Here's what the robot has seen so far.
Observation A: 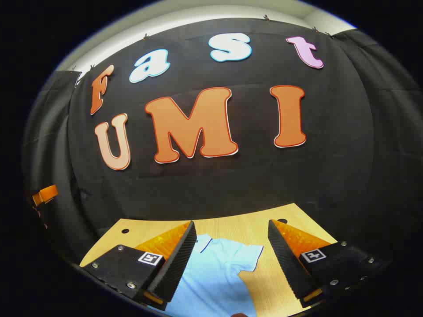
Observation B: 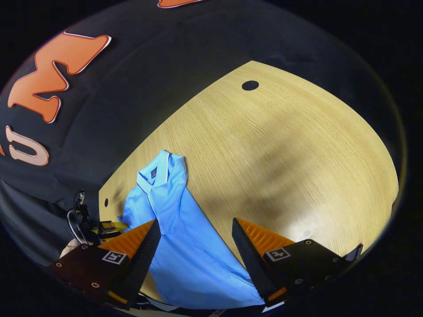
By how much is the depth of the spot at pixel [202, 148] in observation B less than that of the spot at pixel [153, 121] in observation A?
17.5 cm

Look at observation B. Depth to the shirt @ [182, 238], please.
26.7 cm

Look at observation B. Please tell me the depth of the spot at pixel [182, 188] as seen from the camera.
32.3 cm

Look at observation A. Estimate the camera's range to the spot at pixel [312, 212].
57.8 cm

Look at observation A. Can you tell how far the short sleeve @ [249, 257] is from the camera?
35.0 cm

